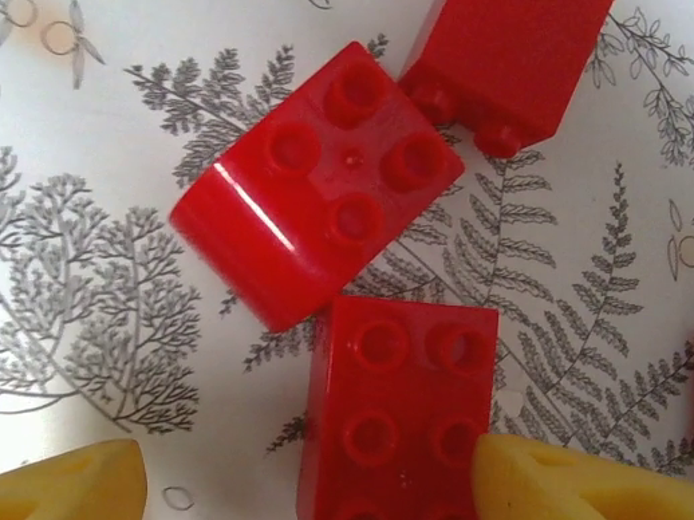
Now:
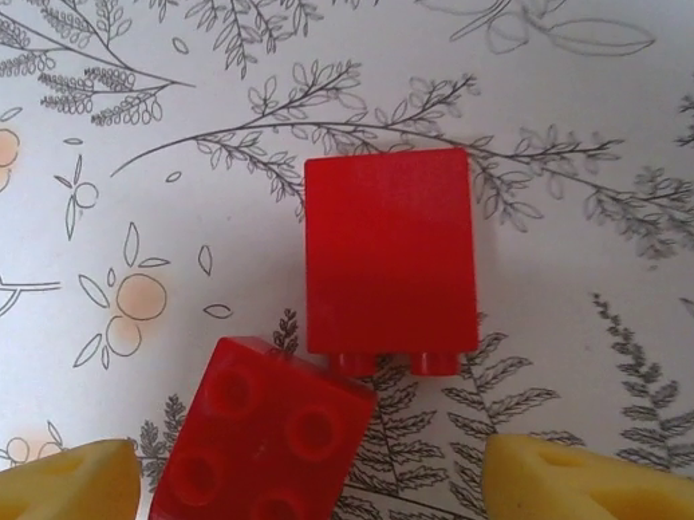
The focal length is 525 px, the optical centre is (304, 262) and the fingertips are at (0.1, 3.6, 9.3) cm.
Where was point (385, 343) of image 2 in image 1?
[482, 102]
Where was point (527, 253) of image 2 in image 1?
[590, 105]
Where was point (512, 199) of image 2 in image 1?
[602, 57]
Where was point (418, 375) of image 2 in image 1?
[476, 148]
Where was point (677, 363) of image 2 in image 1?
[642, 242]
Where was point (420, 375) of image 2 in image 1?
[477, 148]
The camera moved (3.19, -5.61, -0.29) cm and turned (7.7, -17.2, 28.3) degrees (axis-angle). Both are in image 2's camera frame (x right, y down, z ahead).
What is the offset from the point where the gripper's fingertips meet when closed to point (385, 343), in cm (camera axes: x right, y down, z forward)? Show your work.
In image 1: (482, 102)
Lens distortion: small
Without the rotation = (482, 102) rotated by (-7.7, 17.2, -28.3) degrees = (568, 48)
Shift in y = 48 - 343 = -295 px
Pixels from centre = 48 - 262 = -214 px
Depth = (focal length * move down - pixels from centre * move ahead) / shift = (525 * (-5.61) - (-214) * (-0.29)) / (-295) = (-2945.25 - 62.06) / (-295) = -3007.31 / (-295) = 10.2 cm
Right of the camera = (x - centre x) * depth / focal length = (385 - 304) * 10.2 / 525 = 1.6 cm
Down from the camera = (y - centre y) * depth / focal length = (343 - 262) * 10.2 / 525 = 1.6 cm
From the fingertips = (right, down, depth) - fingertips = (1.6, 1.6, 10.2) - (0.1, 3.6, 9.3) = (1.5, -2.0, 0.9) cm
Between the fingers? no
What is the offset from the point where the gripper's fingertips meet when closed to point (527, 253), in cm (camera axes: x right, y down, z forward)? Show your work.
In image 1: (590, 105)
Lens distortion: small
Without the rotation = (590, 105) rotated by (-7.7, 17.2, -28.3) degrees = (689, -22)
Shift in y = -22 - 253 = -275 px
Pixels from centre = -22 - 262 = -284 px
Depth = (focal length * move down - pixels from centre * move ahead) / shift = (525 * (-5.61) - (-284) * (-0.29)) / (-275) = (-2945.25 - 82.36) / (-275) = -3027.61 / (-275) = 11.0 cm
Right of the camera = (x - centre x) * depth / focal length = (527 - 304) * 11.0 / 525 = 4.7 cm
Down from the camera = (y - centre y) * depth / focal length = (253 - 262) * 11.0 / 525 = -0.2 cm
From the fingertips = (right, down, depth) - fingertips = (4.7, -0.2, 11.0) - (0.1, 3.6, 9.3) = (4.6, -3.8, 1.7) cm
Between the fingers? no
